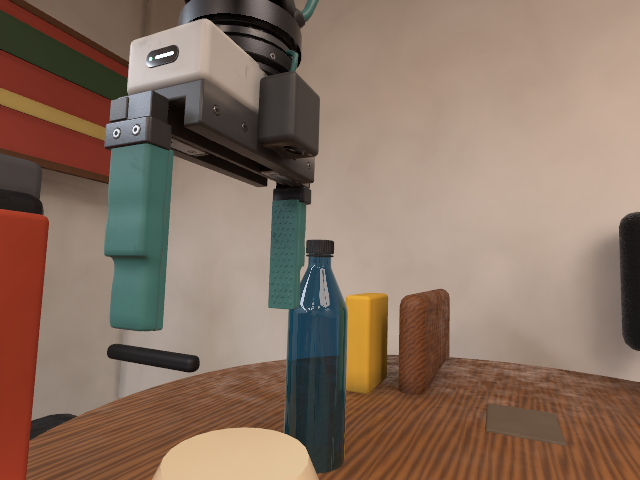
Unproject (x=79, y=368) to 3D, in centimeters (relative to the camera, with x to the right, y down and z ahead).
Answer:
(-115.0, 61.5, 184.7)

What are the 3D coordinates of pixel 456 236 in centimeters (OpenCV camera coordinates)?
(49.7, -1.3, 140.7)

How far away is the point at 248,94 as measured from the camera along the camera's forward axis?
189mm

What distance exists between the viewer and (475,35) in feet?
4.729

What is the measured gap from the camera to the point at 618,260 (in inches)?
47.33

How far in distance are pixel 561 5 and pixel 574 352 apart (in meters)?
1.171

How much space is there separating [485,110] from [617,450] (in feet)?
3.909

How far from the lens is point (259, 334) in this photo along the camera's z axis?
1.714 metres

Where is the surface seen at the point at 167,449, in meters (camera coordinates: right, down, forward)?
(-0.182, 0.250, 0.461)

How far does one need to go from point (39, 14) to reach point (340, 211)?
1411mm

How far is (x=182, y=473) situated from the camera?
186 mm

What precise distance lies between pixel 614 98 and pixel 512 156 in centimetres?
33.7

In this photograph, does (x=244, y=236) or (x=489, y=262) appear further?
(x=244, y=236)

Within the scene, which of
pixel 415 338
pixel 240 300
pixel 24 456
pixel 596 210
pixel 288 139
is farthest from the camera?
pixel 240 300

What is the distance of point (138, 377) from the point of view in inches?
78.34

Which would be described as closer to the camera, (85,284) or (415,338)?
(415,338)

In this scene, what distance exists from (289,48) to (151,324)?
161 mm

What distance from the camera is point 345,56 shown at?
5.442 ft

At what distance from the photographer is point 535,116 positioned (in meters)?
1.334

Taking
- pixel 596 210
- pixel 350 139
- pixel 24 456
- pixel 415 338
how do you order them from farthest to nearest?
pixel 350 139 → pixel 596 210 → pixel 415 338 → pixel 24 456

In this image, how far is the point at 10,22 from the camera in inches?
55.83

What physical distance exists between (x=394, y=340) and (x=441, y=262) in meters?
0.344

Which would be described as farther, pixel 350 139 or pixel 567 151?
pixel 350 139
